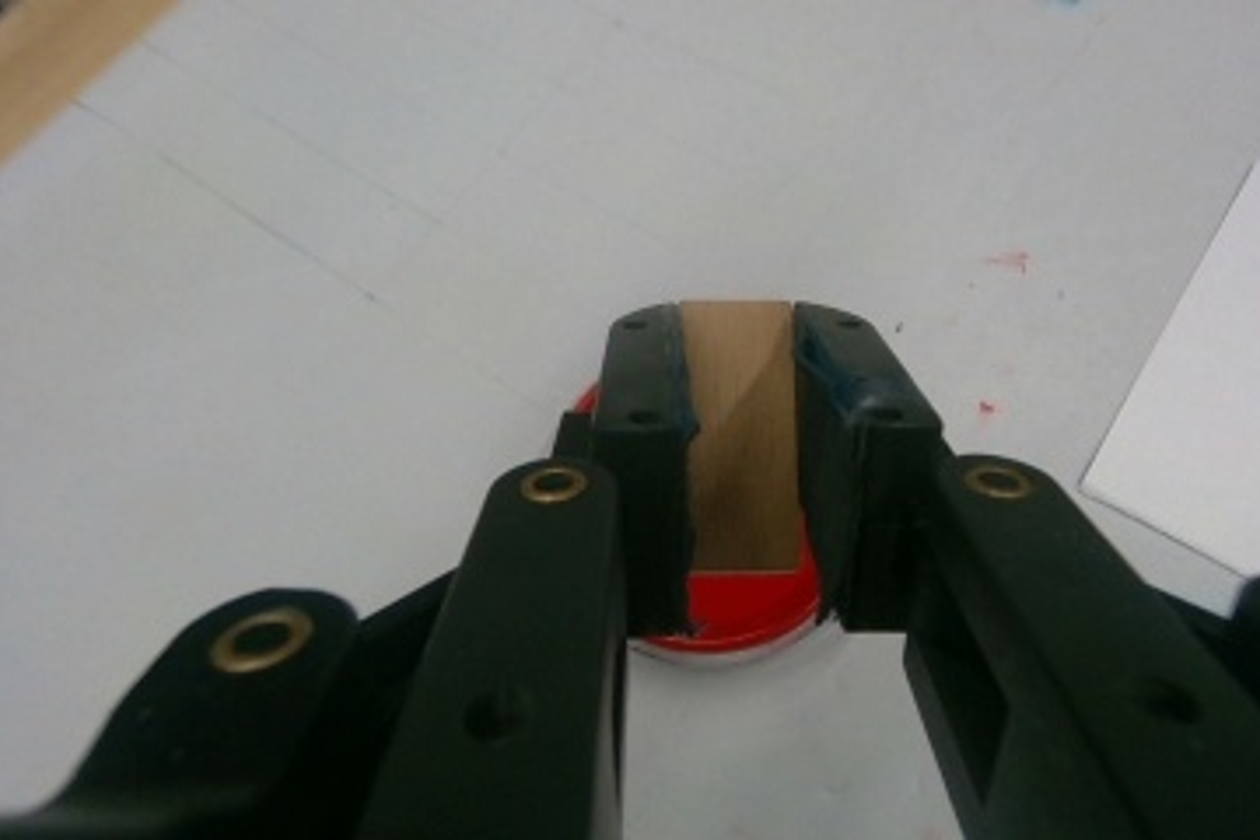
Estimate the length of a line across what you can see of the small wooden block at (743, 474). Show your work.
Actual span ~ 3.7 cm
Opposite edges: (736, 303), (748, 569)
Apparent span = sqrt((748 - 736)**2 + (569 - 303)**2) = 266 px
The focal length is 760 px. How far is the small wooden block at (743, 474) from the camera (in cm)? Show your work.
Distance from the camera = focal length * actual span / apparent span = 760 * 3.7 / 266 = 10.6 cm
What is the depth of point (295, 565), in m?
0.196
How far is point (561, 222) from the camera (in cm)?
22.3
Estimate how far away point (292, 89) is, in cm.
25.5
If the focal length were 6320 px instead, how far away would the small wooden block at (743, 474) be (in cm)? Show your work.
Distance from the camera = focal length * actual span / apparent span = 6320 * 3.7 / 266 = 87.9 cm
